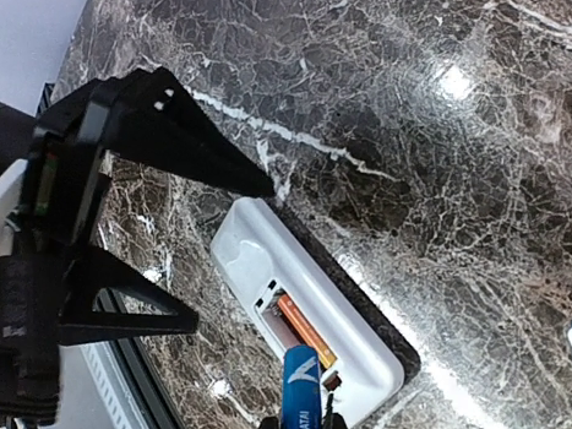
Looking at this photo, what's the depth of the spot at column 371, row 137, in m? 0.194 metres
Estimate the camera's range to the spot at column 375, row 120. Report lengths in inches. 7.6 inches
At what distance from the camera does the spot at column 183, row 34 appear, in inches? 12.2 inches
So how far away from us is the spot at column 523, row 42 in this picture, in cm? 14.5 centimetres
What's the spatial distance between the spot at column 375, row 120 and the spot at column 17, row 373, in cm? 17.7 centimetres
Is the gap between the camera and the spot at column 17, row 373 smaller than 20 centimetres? yep
